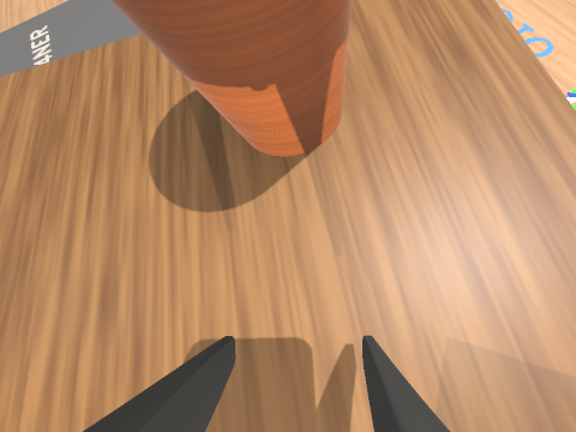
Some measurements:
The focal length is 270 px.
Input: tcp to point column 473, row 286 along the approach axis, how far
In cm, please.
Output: Point column 473, row 286: 1.8 cm.
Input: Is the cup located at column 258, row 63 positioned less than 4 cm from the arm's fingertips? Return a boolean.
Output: false
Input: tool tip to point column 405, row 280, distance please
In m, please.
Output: Approximately 0.048 m.
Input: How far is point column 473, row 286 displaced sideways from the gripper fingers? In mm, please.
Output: 64 mm right to line up with point column 473, row 286.
